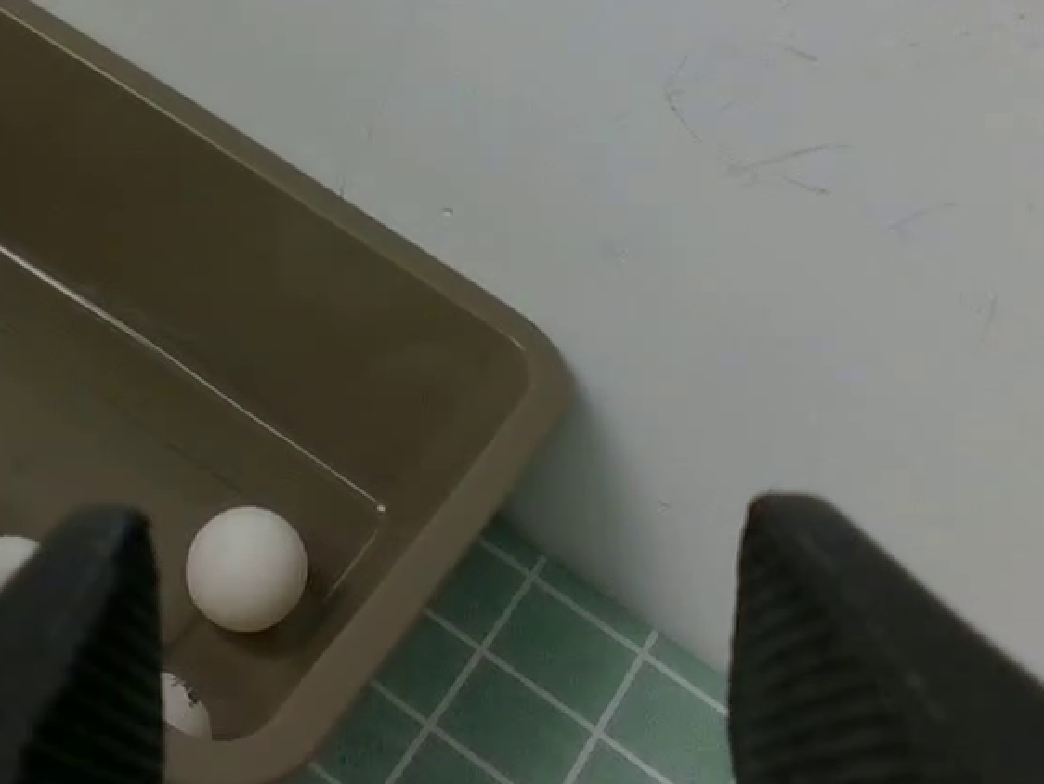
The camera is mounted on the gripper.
I'm curious how wide the plain ball @ (x=249, y=563) is. (Unit: centimetres) Number only. -> 4.0
Depth to the plain ball @ (x=249, y=563), please. (Unit: centimetres) Number only. -> 55.7
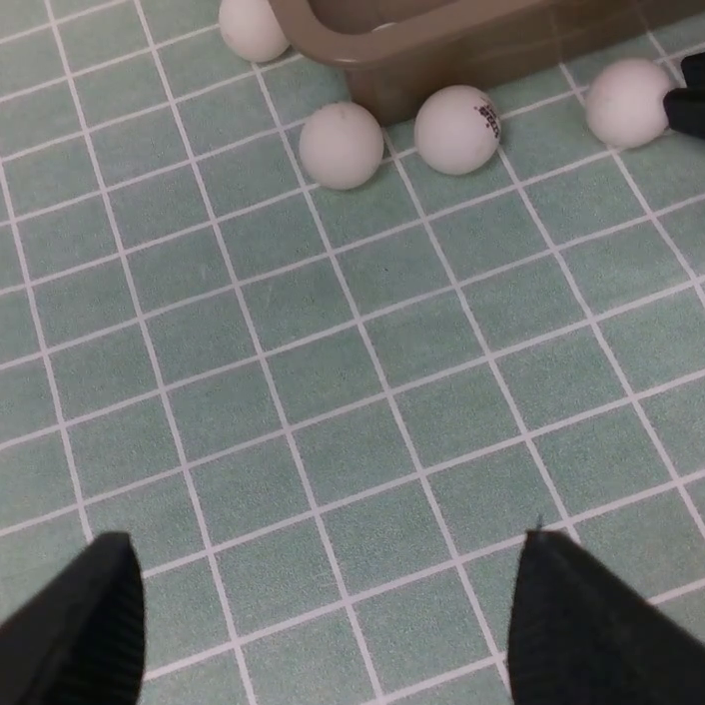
Depth to the plain ball @ (x=339, y=146), please. (Unit: centimetres) Number only. -> 40.7
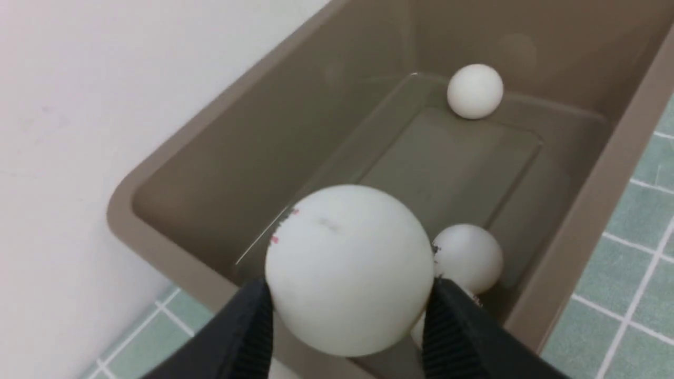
Depth to the plain ball @ (x=349, y=262), please. (Unit: centimetres) Number only. -> 10.2
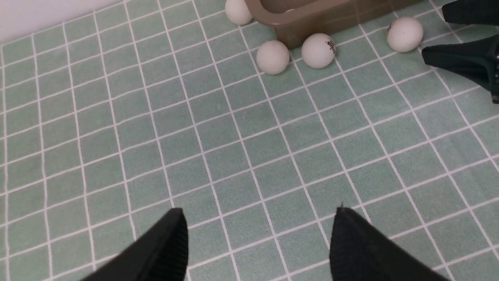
Depth to the plain ball @ (x=273, y=54), please. (Unit: centimetres) Number only. -> 40.6
